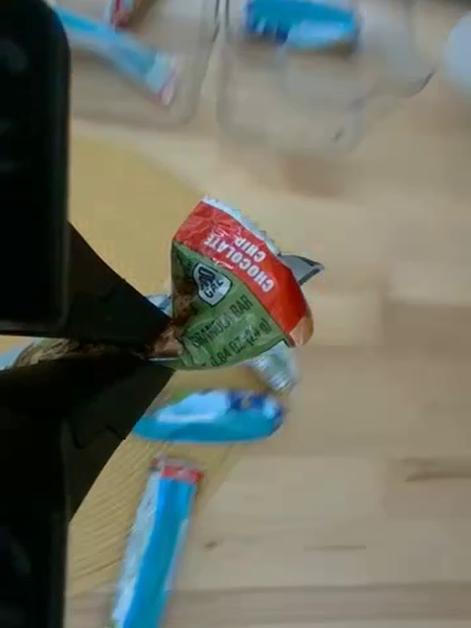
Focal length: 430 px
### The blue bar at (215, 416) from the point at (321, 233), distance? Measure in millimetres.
197

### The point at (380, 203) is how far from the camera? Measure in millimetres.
420

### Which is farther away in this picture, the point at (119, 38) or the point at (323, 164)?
point at (323, 164)

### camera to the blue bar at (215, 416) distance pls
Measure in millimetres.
327

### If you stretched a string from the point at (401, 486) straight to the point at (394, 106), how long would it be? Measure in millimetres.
381

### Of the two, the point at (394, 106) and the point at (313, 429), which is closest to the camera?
point at (313, 429)

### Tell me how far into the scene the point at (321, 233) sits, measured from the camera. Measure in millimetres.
401

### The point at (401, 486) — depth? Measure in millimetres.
372

